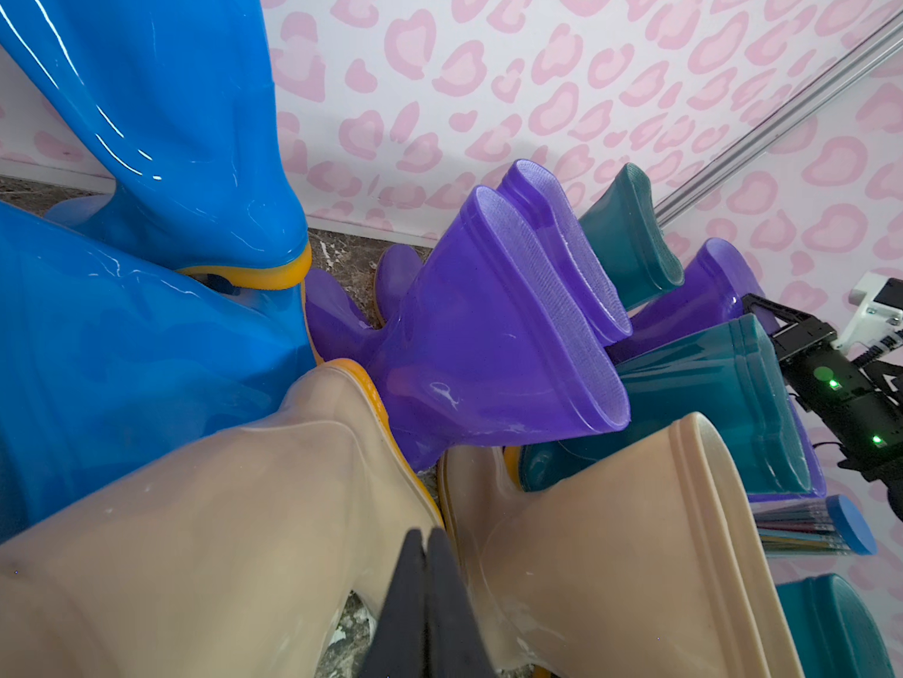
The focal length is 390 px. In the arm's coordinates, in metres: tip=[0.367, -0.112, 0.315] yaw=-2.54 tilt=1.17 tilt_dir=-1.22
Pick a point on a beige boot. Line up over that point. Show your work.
Beige boot: pixel (259, 500)
Where the gripper would land: (300, 584)
Error right in the picture ~ -0.026 m
Error up in the picture ~ 0.026 m
Picture right, in the arm's axes = (cos(yaw), sin(yaw)) = (cos(-2.54), sin(-2.54)) = (-0.824, -0.566)
Picture up, in the arm's axes = (-sin(yaw), cos(yaw)) = (0.566, -0.824)
Move = error right * picture right + error up * picture up = -0.026 * (-0.824, -0.566) + 0.026 * (0.566, -0.824) = (0.036, -0.007) m
New position = tip + move = (0.367, -0.112) + (0.036, -0.007) = (0.403, -0.119) m
Length of the move = sqrt(0.036**2 + (-0.007)**2) = 0.037 m
Lined up already (within 0.02 m)? 0.037 >= 0.02, so no
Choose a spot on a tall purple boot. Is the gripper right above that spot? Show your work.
Tall purple boot: pixel (486, 361)
Where the gripper would land: (300, 584)
Error right in the picture ~ 0.101 m
Error up in the picture ~ 0.126 m
Picture right, in the arm's axes = (cos(yaw), sin(yaw)) = (cos(-2.54), sin(-2.54)) = (-0.824, -0.566)
Picture up, in the arm's axes = (-sin(yaw), cos(yaw)) = (0.566, -0.824)
Move = error right * picture right + error up * picture up = 0.101 * (-0.824, -0.566) + 0.126 * (0.566, -0.824) = (-0.012, -0.161) m
New position = tip + move = (0.367, -0.112) + (-0.012, -0.161) = (0.355, -0.273) m
Length of the move = sqrt((-0.012)**2 + (-0.161)**2) = 0.161 m
Lined up (within 0.02 m)? 0.161 >= 0.02, so no
